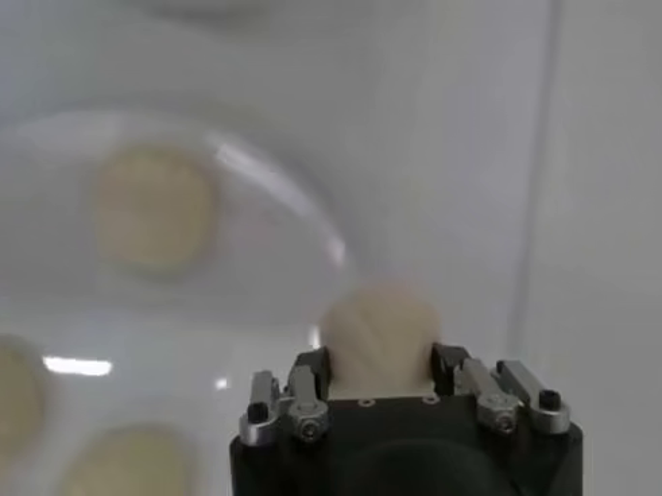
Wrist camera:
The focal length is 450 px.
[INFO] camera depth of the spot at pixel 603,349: 0.455 metres
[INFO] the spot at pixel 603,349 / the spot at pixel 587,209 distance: 0.152 metres
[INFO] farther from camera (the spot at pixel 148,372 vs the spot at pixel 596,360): The spot at pixel 596,360
